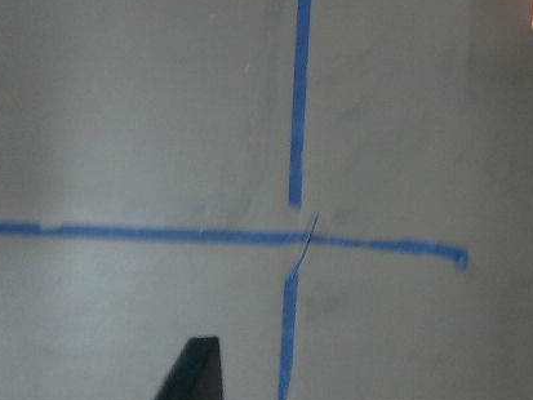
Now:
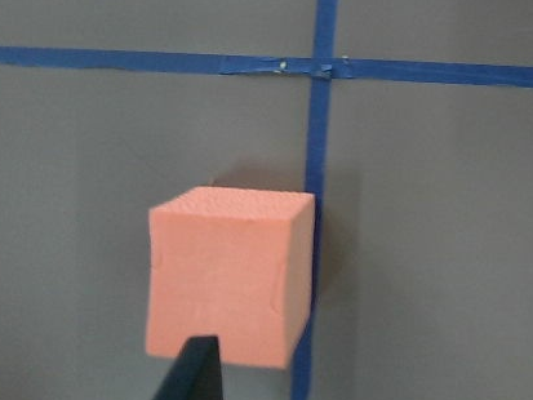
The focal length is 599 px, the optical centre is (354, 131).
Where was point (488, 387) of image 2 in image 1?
[93, 119]
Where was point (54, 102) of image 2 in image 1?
out of view
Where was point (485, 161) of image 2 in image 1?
out of view
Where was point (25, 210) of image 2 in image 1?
out of view
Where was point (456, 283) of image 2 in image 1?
[68, 48]
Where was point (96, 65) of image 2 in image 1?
out of view
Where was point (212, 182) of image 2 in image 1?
out of view
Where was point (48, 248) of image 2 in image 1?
out of view
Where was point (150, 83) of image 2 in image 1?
out of view
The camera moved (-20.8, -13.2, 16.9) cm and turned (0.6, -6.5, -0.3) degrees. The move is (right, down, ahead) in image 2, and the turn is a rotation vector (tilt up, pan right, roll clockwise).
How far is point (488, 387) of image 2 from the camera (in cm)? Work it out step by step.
Same point in image 1: (93, 119)
Lens distortion: small
Without the rotation = (93, 119) rotated by (-0.6, 6.5, 0.3) degrees = (170, 125)
Parallax in x = 170 - 488 = -318 px
Pixels from centre = 170 - 354 = -184 px
Depth = (focal length * move right - pixels from centre * move ahead) / parallax = (599 * (-20.8) - (-184) * 16.9) / (-318) = (-12459.2 - (-3109.6)) / (-318) = -9349.6 / (-318) = 29.4 cm
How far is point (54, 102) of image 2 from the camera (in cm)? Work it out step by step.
Same point in image 1: out of view, so can't triangulate
Depth ~ 30.2 cm
